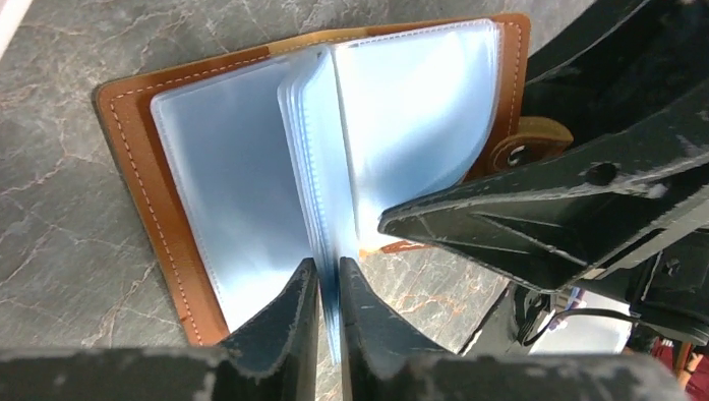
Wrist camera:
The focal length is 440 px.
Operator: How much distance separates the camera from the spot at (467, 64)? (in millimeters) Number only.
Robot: 162
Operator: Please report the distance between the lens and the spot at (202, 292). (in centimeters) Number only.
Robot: 15.6
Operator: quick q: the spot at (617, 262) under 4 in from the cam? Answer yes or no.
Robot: no
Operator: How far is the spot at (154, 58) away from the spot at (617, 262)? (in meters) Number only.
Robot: 0.179
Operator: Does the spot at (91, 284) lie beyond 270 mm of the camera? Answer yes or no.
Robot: no
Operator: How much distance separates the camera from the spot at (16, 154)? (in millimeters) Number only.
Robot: 108
